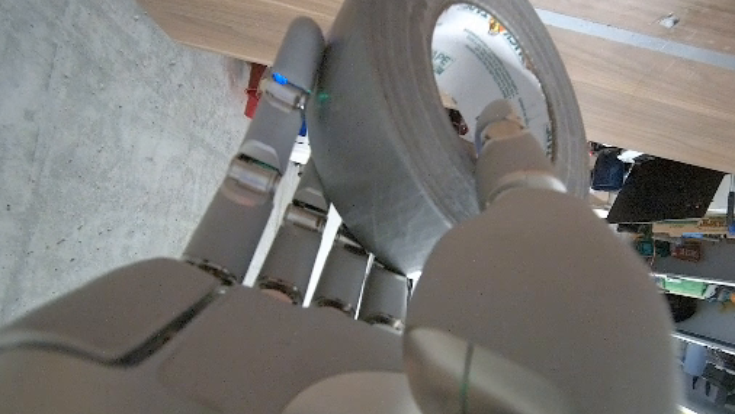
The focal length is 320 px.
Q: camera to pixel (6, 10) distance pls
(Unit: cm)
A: Around 35.7 cm
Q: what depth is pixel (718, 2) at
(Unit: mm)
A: Around 293 mm
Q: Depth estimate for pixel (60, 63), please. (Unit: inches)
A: Around 16.4 in
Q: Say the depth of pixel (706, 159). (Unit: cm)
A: Around 58.9 cm
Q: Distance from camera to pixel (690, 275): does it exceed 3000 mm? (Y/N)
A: N
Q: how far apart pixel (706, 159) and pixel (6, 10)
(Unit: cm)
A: Around 104.0 cm
